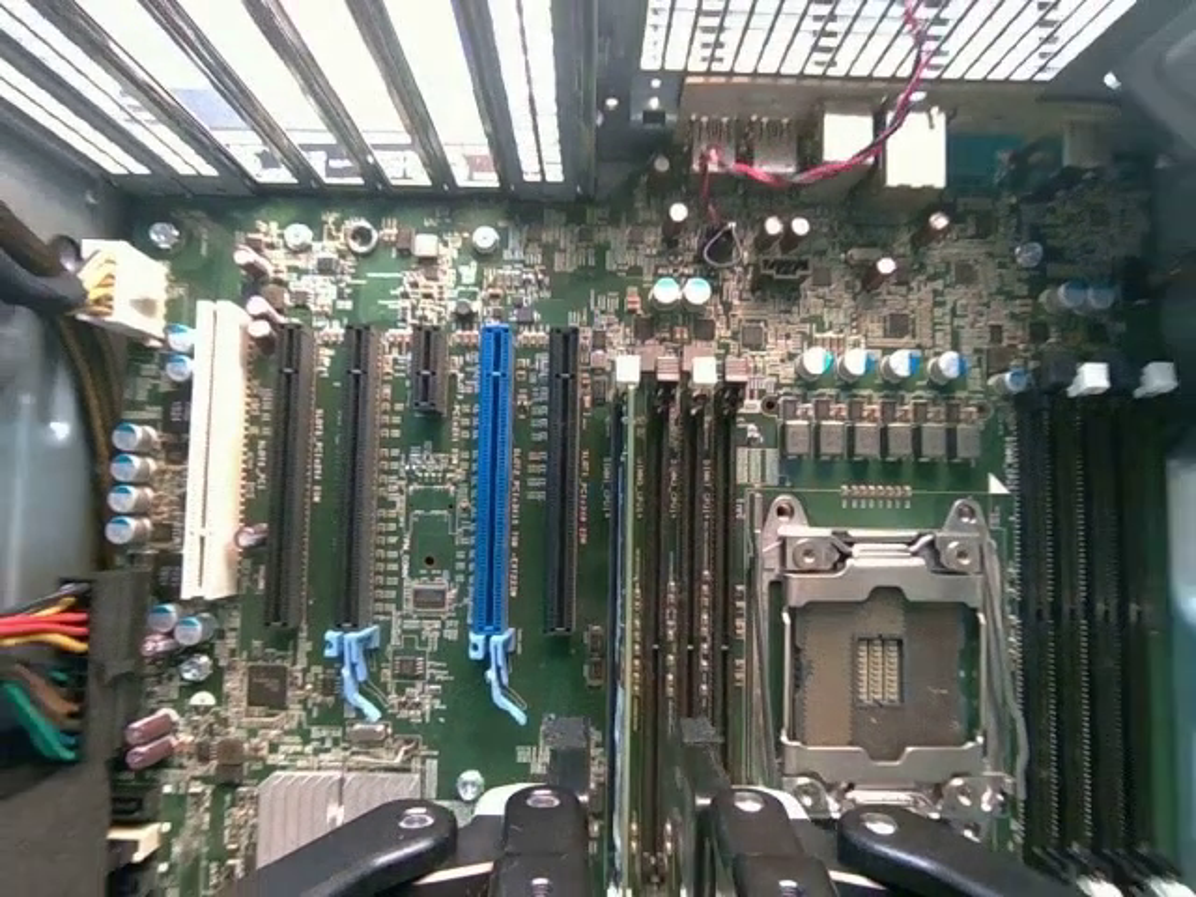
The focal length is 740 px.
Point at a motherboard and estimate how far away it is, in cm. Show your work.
Pixel: (516, 481)
Edges: (125, 559), (1025, 516)
Span in the image = √((1025 - 125)² + (559 - 516)²) = 901 px
Real span ≈ 27.7 cm
Distance = focal length · real span / span in the image = 740 · 27.7 / 901 = 22.8 cm
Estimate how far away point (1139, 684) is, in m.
0.22
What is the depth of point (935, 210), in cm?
23.1
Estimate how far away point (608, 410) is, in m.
0.23
